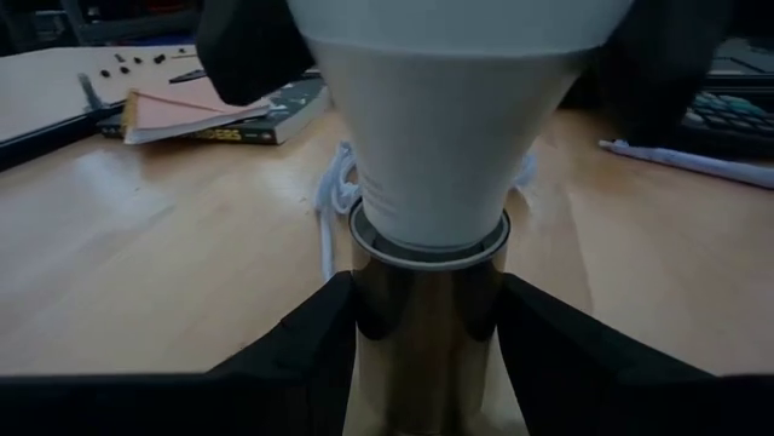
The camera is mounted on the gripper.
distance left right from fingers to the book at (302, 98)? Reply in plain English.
Looks like 4.1 inches to the left.

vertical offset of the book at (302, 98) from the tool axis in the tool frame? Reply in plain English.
You need 1.4 inches up.

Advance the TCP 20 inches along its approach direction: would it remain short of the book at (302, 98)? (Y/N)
N

